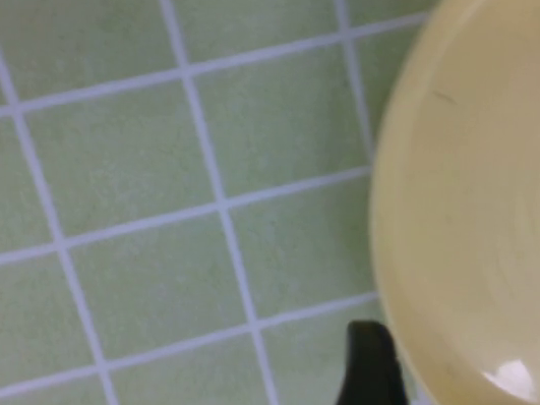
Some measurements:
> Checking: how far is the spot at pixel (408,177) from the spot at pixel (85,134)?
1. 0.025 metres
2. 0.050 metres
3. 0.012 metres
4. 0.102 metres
4
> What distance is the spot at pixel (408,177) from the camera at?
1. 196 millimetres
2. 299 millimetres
1
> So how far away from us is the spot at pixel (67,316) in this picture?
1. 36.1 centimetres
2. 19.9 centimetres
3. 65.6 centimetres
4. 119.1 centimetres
2
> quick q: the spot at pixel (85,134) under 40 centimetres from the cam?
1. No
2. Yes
2
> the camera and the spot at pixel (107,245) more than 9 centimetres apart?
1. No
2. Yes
2
